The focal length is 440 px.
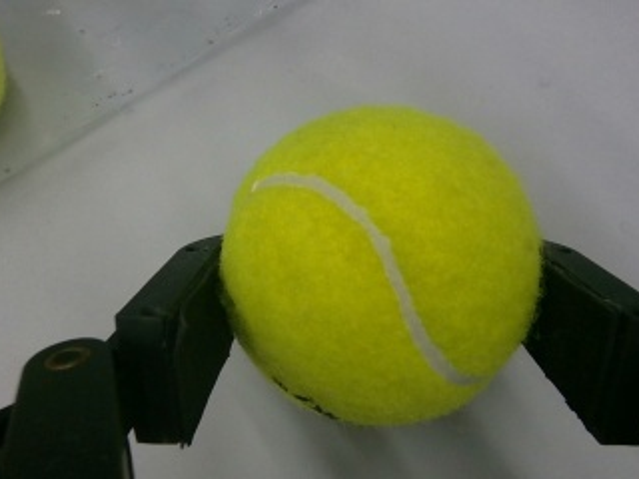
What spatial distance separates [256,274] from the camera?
0.239ft

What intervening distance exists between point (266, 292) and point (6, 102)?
140 millimetres

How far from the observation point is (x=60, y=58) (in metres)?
0.157

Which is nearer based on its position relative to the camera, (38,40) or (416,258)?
(416,258)

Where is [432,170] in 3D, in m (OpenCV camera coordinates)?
(0.018, -0.011, 0.069)

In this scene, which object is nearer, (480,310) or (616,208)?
(480,310)

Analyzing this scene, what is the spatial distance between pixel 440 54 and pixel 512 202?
92mm

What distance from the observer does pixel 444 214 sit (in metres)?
0.067

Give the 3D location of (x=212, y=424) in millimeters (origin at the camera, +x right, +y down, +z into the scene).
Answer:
(-30, 51, 122)

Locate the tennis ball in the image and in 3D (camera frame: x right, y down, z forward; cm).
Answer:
(380,264), at (0.9, 0.4, 6.6)

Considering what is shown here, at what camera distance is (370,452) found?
0.117 meters

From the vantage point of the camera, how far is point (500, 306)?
70 mm

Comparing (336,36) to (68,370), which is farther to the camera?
(336,36)

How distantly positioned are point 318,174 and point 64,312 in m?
0.105

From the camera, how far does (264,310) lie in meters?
0.073

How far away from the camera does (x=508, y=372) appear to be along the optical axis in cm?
11.9

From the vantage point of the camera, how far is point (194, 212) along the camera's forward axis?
0.454 ft

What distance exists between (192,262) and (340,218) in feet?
0.106
